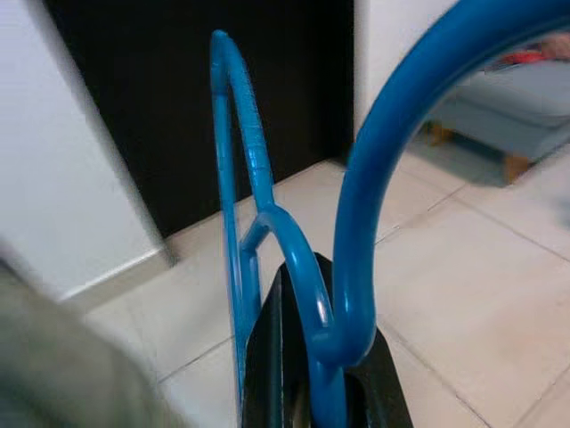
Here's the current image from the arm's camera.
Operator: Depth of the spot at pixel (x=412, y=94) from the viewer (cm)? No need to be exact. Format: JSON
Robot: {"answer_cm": 5}
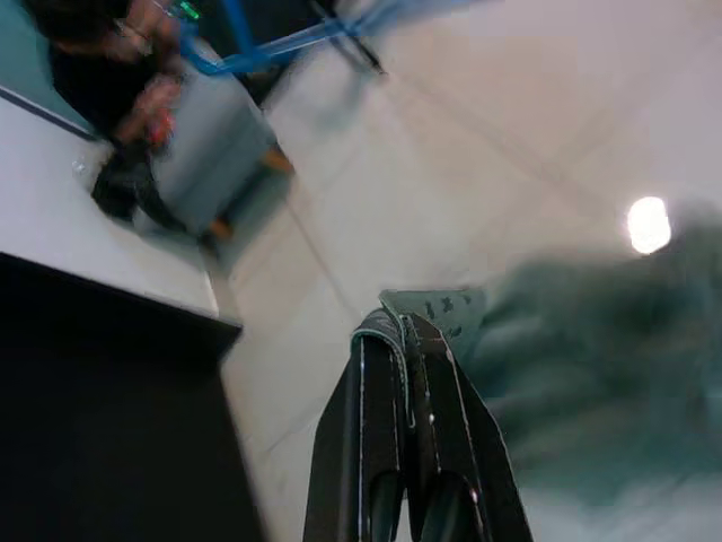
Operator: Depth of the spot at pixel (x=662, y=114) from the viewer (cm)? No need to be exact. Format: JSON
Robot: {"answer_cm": 82}
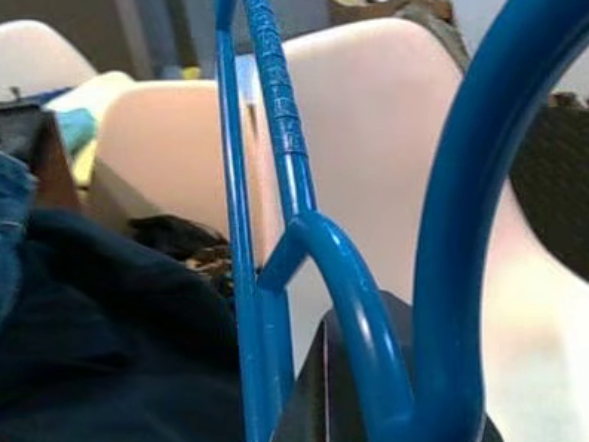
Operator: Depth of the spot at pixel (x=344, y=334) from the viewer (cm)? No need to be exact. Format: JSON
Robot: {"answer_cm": 8}
